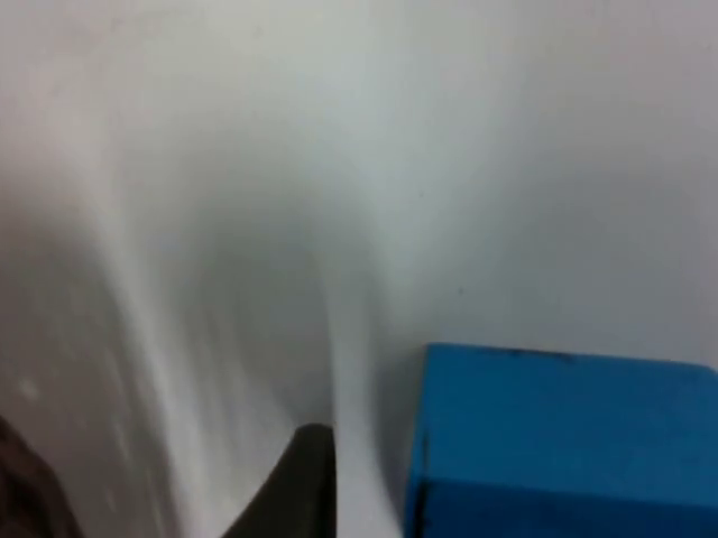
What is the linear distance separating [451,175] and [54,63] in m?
0.077

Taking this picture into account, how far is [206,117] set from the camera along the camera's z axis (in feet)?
0.419

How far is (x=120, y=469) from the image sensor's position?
0.149 metres

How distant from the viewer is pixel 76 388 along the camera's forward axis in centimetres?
14.6

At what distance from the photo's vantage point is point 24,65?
0.428ft

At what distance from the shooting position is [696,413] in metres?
0.104

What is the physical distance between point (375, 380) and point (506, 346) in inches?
1.04

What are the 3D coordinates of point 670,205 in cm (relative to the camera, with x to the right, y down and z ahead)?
(5.4, -1.4, 12.0)

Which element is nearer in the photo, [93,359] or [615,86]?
[615,86]

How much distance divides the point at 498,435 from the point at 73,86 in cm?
10.0

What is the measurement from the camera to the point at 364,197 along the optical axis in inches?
5.01

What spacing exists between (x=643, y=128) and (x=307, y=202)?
2.36 inches

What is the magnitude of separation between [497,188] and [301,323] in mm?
46

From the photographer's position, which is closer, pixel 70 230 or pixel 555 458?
pixel 555 458

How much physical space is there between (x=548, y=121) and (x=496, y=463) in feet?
0.205

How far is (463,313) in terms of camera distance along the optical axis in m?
0.130

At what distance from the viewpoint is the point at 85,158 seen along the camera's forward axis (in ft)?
0.437

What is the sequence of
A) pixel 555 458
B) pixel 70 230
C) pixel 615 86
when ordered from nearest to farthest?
pixel 555 458 → pixel 615 86 → pixel 70 230

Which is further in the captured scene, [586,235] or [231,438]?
[231,438]

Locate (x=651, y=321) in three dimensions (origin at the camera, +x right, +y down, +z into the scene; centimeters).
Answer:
(5.3, 0.6, 12.5)

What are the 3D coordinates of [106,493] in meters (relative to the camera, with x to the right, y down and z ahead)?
(-0.055, 0.045, 0.151)

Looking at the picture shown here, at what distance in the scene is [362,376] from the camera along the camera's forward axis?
0.445 ft

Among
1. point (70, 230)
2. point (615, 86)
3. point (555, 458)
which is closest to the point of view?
point (555, 458)
